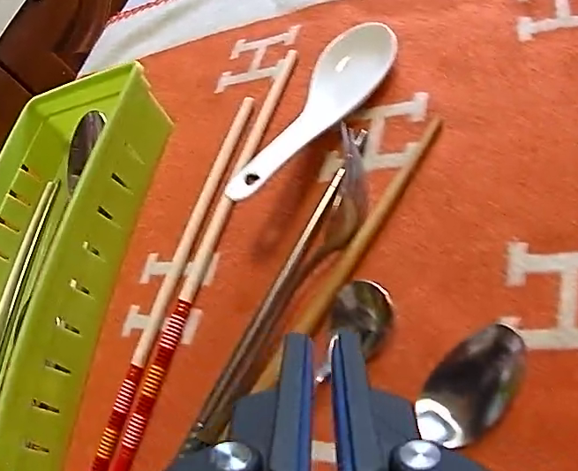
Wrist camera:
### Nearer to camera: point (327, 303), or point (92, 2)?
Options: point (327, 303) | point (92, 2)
point (327, 303)

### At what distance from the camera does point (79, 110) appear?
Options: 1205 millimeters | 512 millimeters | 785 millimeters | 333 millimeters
333 millimeters

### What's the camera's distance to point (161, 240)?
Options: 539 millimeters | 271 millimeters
271 millimeters

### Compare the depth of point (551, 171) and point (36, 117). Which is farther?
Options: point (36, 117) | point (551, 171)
point (36, 117)

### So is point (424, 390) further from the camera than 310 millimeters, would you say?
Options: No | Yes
No

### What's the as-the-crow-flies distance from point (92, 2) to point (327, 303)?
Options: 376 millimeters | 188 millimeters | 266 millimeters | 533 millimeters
533 millimeters

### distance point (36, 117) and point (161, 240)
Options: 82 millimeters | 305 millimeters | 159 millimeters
159 millimeters

